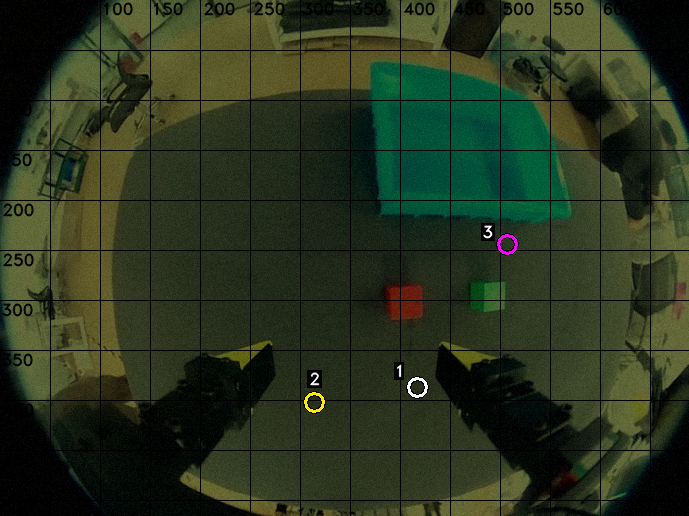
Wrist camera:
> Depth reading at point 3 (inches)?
9.1 inches
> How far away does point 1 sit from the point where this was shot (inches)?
8.7 inches
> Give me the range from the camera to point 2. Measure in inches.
8.6 inches
